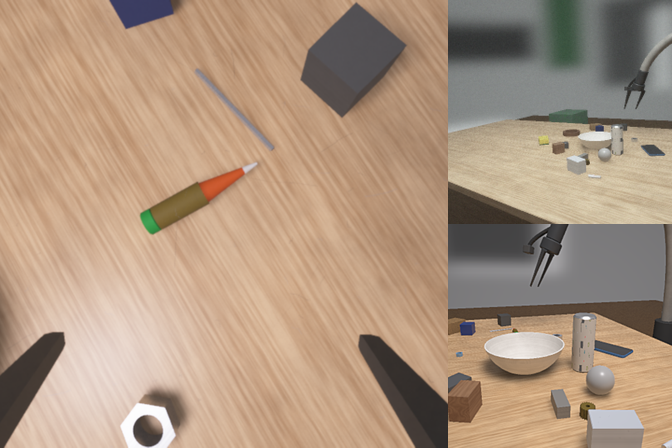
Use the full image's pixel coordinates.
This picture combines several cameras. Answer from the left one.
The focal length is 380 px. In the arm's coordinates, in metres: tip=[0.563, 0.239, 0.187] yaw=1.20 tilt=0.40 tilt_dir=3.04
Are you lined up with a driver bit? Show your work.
Driver bit: pixel (234, 109)
Spot straight below the gripper: (238, 286)
Offset right in the picture ~ -0.004 m
Offset up in the picture ~ 0.125 m
Picture right, in the arm's axes = (cos(yaw), sin(yaw)) = (cos(1.20), sin(1.20)) = (0.362, 0.932)
Picture up, in the arm's axes = (-sin(yaw), cos(yaw)) = (-0.932, 0.362)
Move = offset right * picture right + offset up * picture up = -0.004 * (0.362, 0.932) + 0.125 * (-0.932, 0.362) = (-0.118, 0.042) m
Target = tip + move = (0.563, 0.239) + (-0.118, 0.042) = (0.445, 0.281) m
Distance to move = sqrt((-0.118)**2 + 0.042**2) = 0.125 m
Lined up (within 0.02 m)? 0.125 >= 0.02, so no
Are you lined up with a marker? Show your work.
Marker: pixel (188, 200)
Spot straight below the gripper: (238, 286)
Offset right in the picture ~ -0.033 m
Offset up in the picture ~ 0.058 m
Picture right, in the arm's axes = (cos(yaw), sin(yaw)) = (cos(1.20), sin(1.20)) = (0.362, 0.932)
Picture up, in the arm's axes = (-sin(yaw), cos(yaw)) = (-0.932, 0.362)
Move = offset right * picture right + offset up * picture up = -0.033 * (0.362, 0.932) + 0.058 * (-0.932, 0.362) = (-0.066, -0.010) m
Target = tip + move = (0.563, 0.239) + (-0.066, -0.010) = (0.497, 0.229) m
Distance to move = sqrt((-0.066)**2 + (-0.010)**2) = 0.067 m
Lined up (within 0.02 m)? 0.067 >= 0.02, so no
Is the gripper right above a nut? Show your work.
Nut: pixel (159, 410)
Spot straight below the gripper: (238, 286)
Offset right in the picture ~ -0.051 m
Offset up in the picture ~ -0.081 m
Picture right, in the arm's axes = (cos(yaw), sin(yaw)) = (cos(1.20), sin(1.20)) = (0.362, 0.932)
Picture up, in the arm's axes = (-sin(yaw), cos(yaw)) = (-0.932, 0.362)
Move = offset right * picture right + offset up * picture up = -0.051 * (0.362, 0.932) + (-0.081) * (-0.932, 0.362) = (0.057, -0.077) m
Target = tip + move = (0.563, 0.239) + (0.057, -0.077) = (0.620, 0.162) m
Distance to move = sqrt(0.057**2 + (-0.077)**2) = 0.096 m
Lined up (within 0.02 m)? 0.096 >= 0.02, so no
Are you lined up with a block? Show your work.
Block: pixel (350, 59)
Spot straight below the gripper: (238, 286)
Offset right in the picture ~ 0.069 m
Offset up in the picture ~ 0.140 m
Picture right, in the arm's axes = (cos(yaw), sin(yaw)) = (cos(1.20), sin(1.20)) = (0.362, 0.932)
Picture up, in the arm's axes = (-sin(yaw), cos(yaw)) = (-0.932, 0.362)
Move = offset right * picture right + offset up * picture up = 0.069 * (0.362, 0.932) + 0.140 * (-0.932, 0.362) = (-0.106, 0.115) m
Target = tip + move = (0.563, 0.239) + (-0.106, 0.115) = (0.457, 0.354) m
Distance to move = sqrt((-0.106)**2 + 0.115**2) = 0.156 m
Lined up (within 0.02 m)? 0.156 >= 0.02, so no
